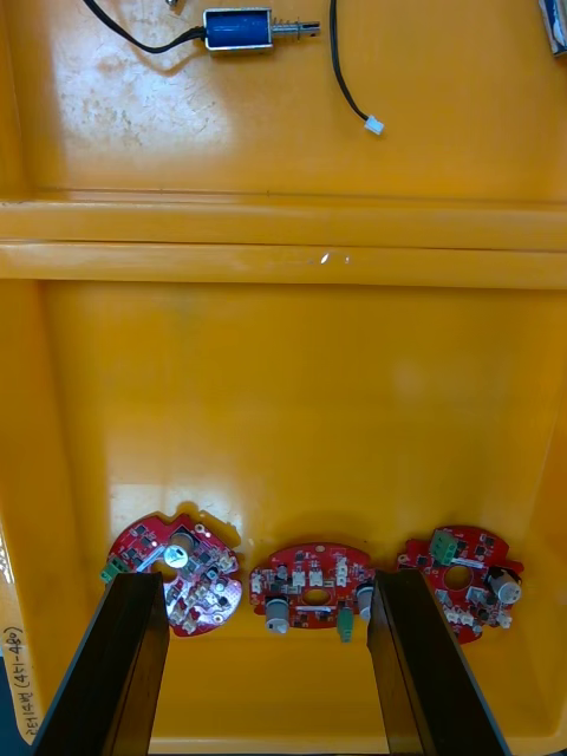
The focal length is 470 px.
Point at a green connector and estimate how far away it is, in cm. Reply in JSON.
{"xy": [443, 547], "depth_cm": 30.1}
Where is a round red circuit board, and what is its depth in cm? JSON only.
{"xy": [201, 592], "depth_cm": 30.6}
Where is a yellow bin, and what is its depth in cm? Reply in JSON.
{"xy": [262, 308], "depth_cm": 25.6}
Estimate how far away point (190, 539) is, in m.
0.29
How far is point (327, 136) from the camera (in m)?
0.23
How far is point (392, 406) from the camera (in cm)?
27.7
